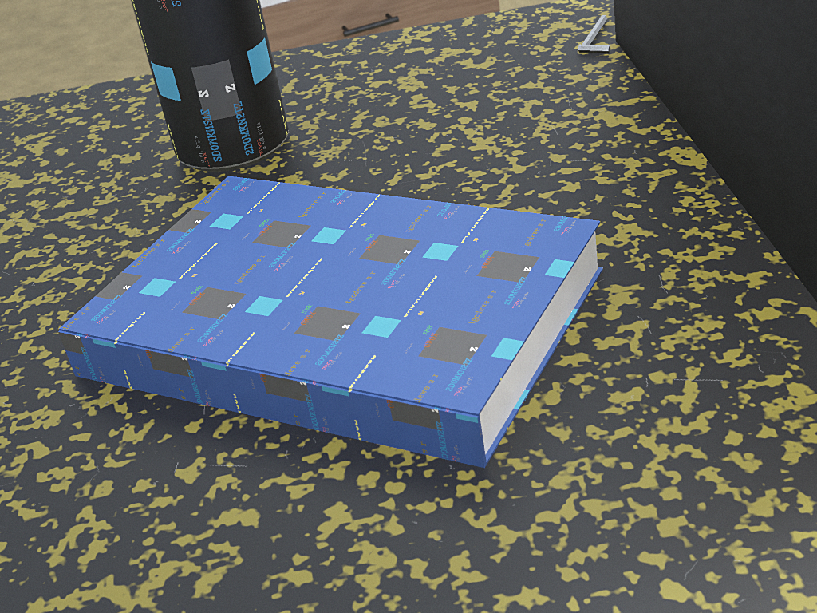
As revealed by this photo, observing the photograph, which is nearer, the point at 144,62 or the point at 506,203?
the point at 506,203

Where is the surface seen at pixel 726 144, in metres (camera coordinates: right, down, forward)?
(0.150, -0.077, 0.566)

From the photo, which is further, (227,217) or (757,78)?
(227,217)

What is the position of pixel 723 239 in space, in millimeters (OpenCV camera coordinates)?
(141, -30, 540)

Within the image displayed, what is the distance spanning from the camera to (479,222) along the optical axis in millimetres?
534

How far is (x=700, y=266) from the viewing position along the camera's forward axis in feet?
1.725

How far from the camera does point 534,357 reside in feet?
1.564

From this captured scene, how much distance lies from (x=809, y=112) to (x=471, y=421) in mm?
178

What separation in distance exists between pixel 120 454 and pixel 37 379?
0.247 feet

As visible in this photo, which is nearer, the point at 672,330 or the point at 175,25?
the point at 672,330

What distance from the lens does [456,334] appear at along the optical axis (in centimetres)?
46.8

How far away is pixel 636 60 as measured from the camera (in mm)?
695

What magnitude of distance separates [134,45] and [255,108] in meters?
2.449

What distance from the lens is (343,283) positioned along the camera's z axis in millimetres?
509

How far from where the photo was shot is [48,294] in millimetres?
586

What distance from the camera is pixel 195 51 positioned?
24.48 inches

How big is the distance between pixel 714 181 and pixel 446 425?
22.4 centimetres
